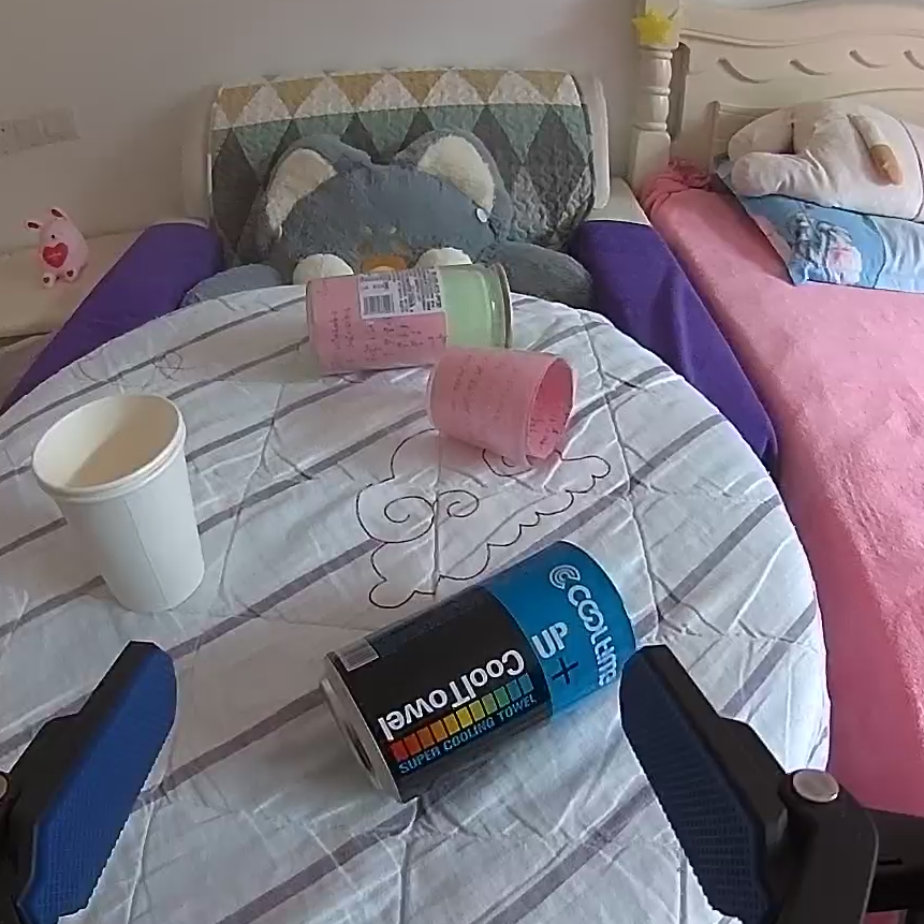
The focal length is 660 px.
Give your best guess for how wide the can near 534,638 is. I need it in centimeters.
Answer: 5.6
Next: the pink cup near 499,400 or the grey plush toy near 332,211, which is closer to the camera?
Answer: pink cup
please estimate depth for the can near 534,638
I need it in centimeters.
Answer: 23.0
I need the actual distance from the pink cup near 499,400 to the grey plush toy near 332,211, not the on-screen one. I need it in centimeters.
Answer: 72.8
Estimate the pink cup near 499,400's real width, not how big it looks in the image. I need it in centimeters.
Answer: 5.7
